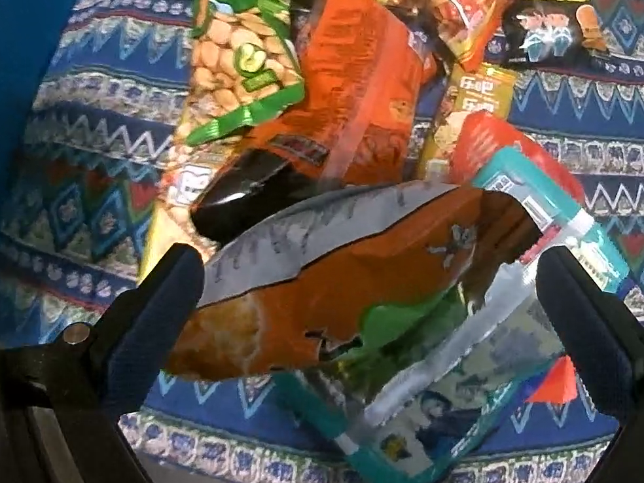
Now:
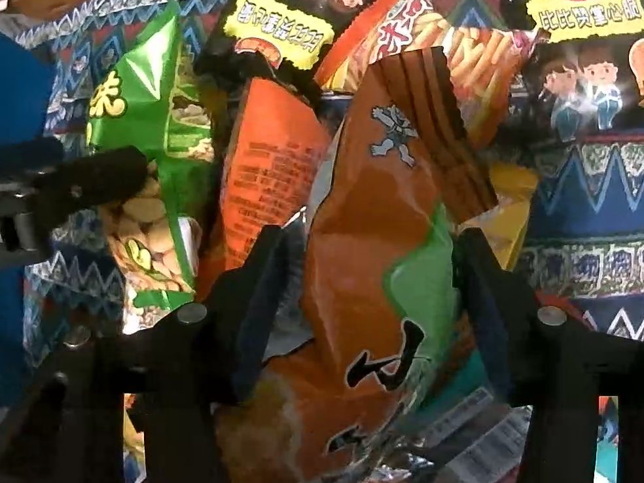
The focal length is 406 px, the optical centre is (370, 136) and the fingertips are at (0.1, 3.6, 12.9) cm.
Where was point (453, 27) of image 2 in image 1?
out of view
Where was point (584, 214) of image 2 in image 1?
[545, 115]
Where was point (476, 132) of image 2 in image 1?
[479, 36]
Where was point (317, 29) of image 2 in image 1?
out of view
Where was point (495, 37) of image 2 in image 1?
out of view
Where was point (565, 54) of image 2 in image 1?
[535, 6]
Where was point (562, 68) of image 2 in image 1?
[532, 13]
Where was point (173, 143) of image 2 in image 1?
[265, 5]
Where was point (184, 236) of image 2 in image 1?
[291, 50]
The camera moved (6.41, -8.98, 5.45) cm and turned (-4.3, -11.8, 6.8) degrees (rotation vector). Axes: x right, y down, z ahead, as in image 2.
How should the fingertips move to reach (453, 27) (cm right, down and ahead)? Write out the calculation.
Same point in image 1: out of view, so can't triangulate
Depth by eye ≈ 15.6 cm
Right of the camera ≈ 3.3 cm
Down from the camera ≈ -4.4 cm
From the fingertips = (right, down, depth) - fingertips = (3.3, -4.4, 15.6) - (0.1, 3.6, 12.9) = (3.2, -8.0, 2.7) cm
Would closing now pinch that exact spot? no
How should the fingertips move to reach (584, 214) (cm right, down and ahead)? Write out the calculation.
Same point in image 1: (545, 115)
Lens distortion: too large to triangulate
Depth by eye ≈ 17.8 cm
Right of the camera ≈ 10.6 cm
Down from the camera ≈ 3.9 cm
From the fingertips = (right, down, depth) - fingertips = (10.6, 3.9, 17.8) - (0.1, 3.6, 12.9) = (10.5, 0.3, 4.9) cm
Would closing now pinch that exact spot? no
